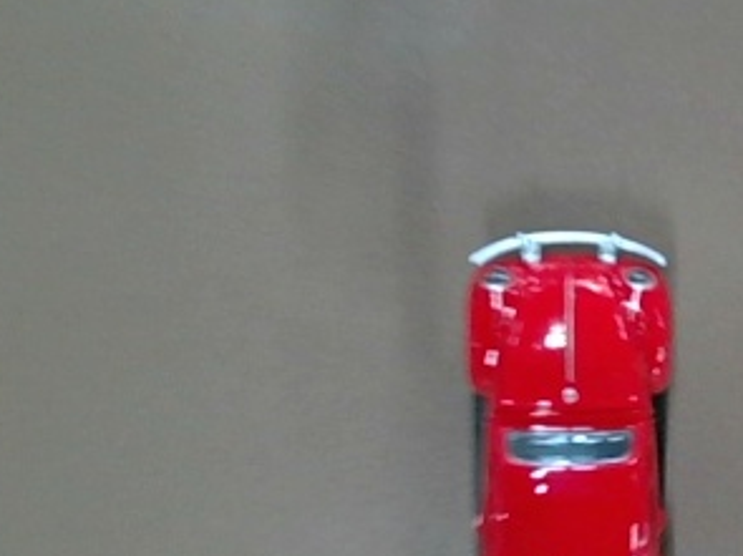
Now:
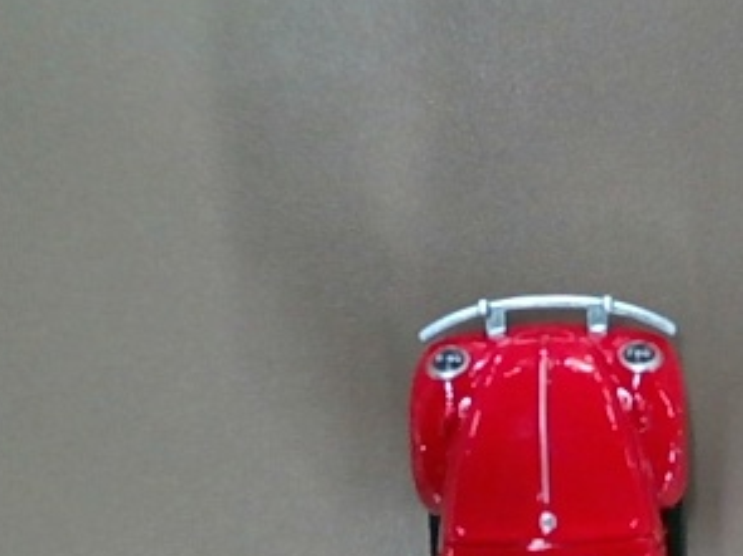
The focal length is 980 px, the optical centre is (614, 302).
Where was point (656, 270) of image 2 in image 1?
[658, 214]
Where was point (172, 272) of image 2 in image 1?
[282, 190]
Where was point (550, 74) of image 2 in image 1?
[587, 56]
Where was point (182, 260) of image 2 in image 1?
[290, 181]
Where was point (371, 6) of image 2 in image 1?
out of view
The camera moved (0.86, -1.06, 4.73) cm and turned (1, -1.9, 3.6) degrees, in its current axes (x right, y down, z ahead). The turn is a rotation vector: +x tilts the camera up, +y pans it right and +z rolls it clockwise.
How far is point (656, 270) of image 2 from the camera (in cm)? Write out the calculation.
Match in image 1: (658, 214)
Lens distortion: small
Without the rotation = (658, 214) rotated by (-1, 1.9, -3.6) degrees = (685, 227)
Disparity in y = 227 - 270 = -43 px
Pixels from centre = 227 - 302 = -75 px
Depth = (focal length * move down - pixels from centre * move ahead) / disparity = (980 * (-1.06) - (-75) * 4.73) / (-43) = (-1038.8 - (-354.75)) / (-43) = -684.05 / (-43) = 15.9 cm
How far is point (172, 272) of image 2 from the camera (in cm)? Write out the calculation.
Match in image 1: (282, 190)
Lens distortion: small
Without the rotation = (282, 190) rotated by (-1, 1.9, -3.6) degrees = (313, 228)
Disparity in x = 313 - 172 = 141 px
Pixels from centre = 313 - 614 = -301 px
Depth = (focal length * move right - pixels from centre * move ahead) / disparity = (980 * 0.86 - (-301) * 4.73) / 141 = (842.8 - (-1423.73)) / 141 = 2266.53 / 141 = 16.1 cm
